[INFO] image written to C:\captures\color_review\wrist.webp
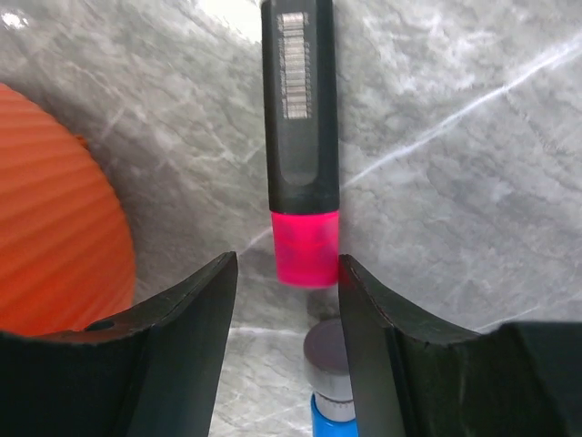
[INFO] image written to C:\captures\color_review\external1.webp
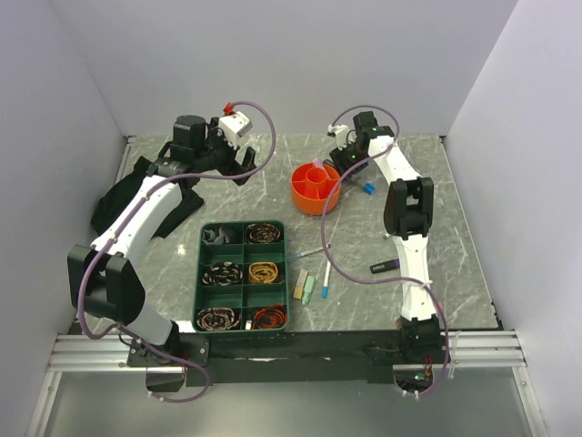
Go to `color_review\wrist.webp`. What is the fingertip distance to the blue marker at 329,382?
approximately 0.055 metres
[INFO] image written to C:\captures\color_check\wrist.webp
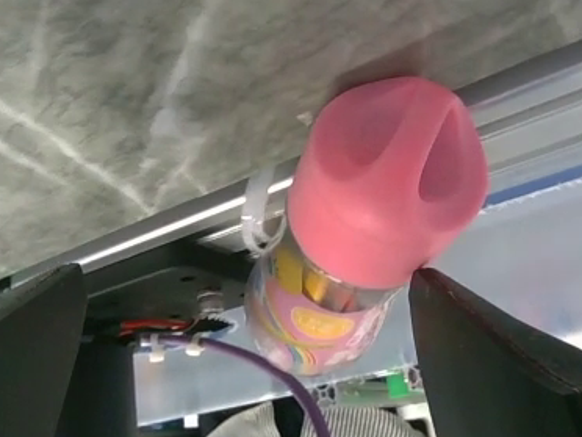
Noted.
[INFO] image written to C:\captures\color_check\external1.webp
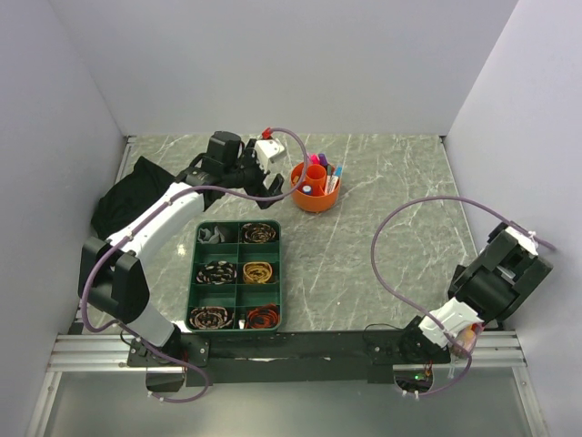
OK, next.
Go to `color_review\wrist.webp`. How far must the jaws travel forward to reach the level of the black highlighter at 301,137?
approximately 0.020 metres
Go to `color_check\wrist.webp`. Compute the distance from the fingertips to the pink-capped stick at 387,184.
approximately 0.042 metres
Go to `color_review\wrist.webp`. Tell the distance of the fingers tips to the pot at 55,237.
approximately 0.081 metres
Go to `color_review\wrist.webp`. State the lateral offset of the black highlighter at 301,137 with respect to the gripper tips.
right: 0.006 metres
